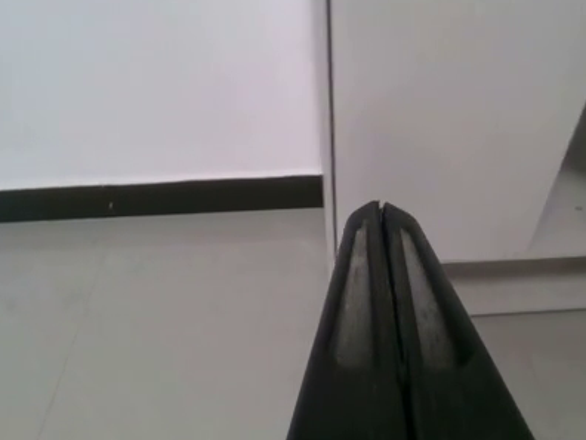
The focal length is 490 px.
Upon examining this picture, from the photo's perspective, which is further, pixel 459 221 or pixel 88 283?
pixel 88 283

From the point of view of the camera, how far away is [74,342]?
2.187 feet

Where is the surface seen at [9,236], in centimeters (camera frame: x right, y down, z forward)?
(-44.5, 2.7, 80.7)

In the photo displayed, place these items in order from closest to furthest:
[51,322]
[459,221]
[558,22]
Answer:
[558,22]
[459,221]
[51,322]

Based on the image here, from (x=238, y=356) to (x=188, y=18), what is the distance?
42.9 cm

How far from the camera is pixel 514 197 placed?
1.602ft

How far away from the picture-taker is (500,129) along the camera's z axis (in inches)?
17.03

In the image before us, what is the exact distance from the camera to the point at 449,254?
1.787ft

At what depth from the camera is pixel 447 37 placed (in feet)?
1.239

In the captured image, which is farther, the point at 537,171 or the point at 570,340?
the point at 570,340

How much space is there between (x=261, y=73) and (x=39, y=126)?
324 millimetres

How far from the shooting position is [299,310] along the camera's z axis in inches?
26.60

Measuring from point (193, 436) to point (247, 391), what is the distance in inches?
3.11

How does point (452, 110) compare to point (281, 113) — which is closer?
point (452, 110)

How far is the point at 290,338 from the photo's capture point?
646mm

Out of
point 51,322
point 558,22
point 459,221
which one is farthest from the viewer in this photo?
point 51,322

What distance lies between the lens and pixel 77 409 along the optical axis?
600mm

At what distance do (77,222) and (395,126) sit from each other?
590mm

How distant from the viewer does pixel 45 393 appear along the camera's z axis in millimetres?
620

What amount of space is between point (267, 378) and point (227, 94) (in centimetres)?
38.5

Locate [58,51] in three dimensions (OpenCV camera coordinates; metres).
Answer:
(-0.295, -0.213, 0.651)

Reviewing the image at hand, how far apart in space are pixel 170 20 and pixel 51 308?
42.5 cm

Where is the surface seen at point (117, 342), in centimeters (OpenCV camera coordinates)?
(-23.2, 16.4, 66.1)
